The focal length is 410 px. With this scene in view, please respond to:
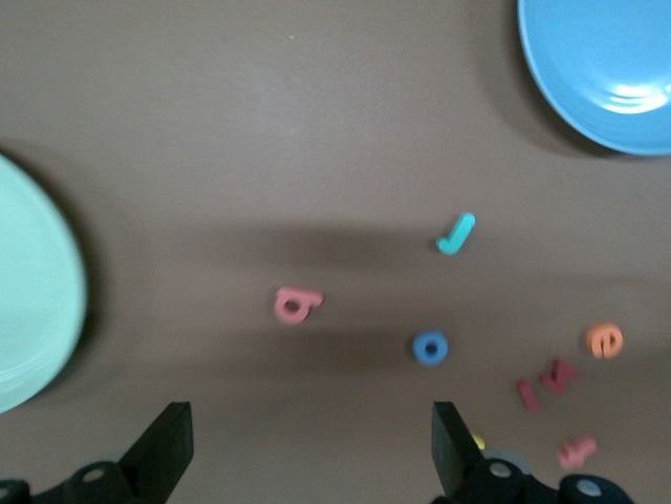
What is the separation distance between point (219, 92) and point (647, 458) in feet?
1.500

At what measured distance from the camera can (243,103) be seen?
27.3cm

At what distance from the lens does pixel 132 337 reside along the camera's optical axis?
29.9 cm

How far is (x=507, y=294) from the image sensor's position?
31.3 centimetres

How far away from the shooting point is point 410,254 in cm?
30.2

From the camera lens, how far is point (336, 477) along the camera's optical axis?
1.096 feet

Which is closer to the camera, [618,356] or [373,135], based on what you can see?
[373,135]

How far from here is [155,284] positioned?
293 mm

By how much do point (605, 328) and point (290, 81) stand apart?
303 millimetres

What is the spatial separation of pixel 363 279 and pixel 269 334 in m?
0.081

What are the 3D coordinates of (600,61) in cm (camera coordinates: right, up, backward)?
(18.2, 13.6, -28.1)

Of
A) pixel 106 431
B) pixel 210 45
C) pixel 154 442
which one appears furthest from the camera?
pixel 106 431

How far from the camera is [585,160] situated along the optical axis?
0.974ft

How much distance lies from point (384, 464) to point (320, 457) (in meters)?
0.054

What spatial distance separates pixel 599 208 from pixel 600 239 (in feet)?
0.080

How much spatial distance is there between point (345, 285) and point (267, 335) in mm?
70

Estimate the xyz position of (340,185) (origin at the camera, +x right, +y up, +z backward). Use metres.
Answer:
(0.001, 0.050, -0.288)

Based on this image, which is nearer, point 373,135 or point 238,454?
point 373,135

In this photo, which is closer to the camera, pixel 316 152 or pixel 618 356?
pixel 316 152

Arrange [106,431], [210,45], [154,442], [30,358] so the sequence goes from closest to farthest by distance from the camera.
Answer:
[154,442], [210,45], [30,358], [106,431]

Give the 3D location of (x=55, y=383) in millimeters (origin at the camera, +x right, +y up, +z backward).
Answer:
(-213, -95, -302)

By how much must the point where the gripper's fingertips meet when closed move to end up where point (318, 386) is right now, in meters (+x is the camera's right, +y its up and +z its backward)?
(-0.006, -0.040, -0.153)

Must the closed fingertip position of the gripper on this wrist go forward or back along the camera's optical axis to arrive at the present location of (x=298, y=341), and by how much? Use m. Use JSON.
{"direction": "forward", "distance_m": 0.145}

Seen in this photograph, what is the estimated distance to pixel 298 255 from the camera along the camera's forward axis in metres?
0.296

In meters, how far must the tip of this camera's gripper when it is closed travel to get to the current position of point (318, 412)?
0.169

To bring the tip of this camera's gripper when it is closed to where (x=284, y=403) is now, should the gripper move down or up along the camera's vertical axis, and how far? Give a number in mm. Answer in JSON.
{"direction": "down", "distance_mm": 53}

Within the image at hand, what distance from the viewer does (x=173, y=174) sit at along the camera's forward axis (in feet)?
0.915
